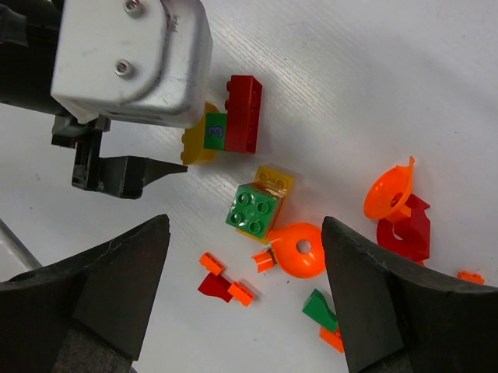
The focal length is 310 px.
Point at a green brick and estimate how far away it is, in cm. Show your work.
Position in the image: (215, 132)
Endpoints: (214, 149), (216, 112)
Apparent span = √((216 - 214)² + (149 - 112)²) = 37 px
True span ≈ 3.1 cm
Depth = focal length × true span / apparent span = 310 × 3.1 / 37 = 26.0 cm
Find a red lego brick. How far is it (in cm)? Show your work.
Position in the image: (243, 105)
Endpoints: (239, 151), (245, 75)
Apparent span = √((245 - 239)² + (151 - 75)²) = 76 px
True span ≈ 6.3 cm
Depth = focal length × true span / apparent span = 310 × 6.3 / 76 = 25.7 cm
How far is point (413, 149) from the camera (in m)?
0.25
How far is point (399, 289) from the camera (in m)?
0.07
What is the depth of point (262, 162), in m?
0.28
